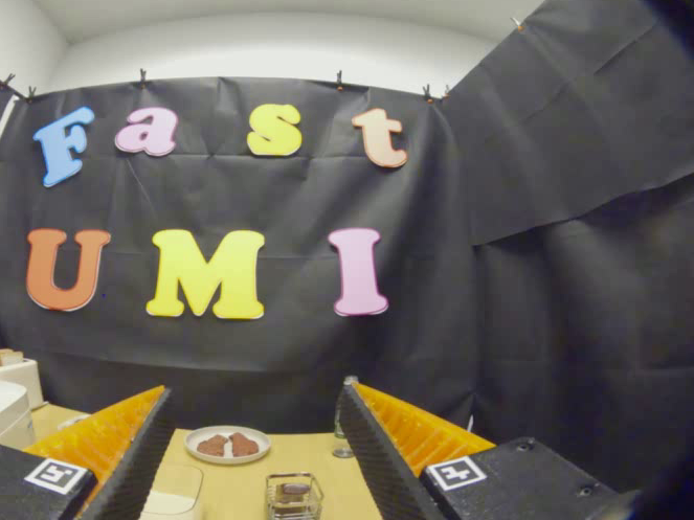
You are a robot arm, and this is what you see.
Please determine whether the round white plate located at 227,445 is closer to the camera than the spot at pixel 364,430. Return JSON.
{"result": false}
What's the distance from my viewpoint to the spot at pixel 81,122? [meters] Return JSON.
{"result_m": 0.893}
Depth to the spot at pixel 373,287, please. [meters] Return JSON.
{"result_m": 1.091}
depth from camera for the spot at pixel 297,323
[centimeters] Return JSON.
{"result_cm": 101.2}
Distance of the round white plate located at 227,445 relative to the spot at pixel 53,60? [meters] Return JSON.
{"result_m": 2.837}
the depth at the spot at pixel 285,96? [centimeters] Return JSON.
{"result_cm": 119.4}
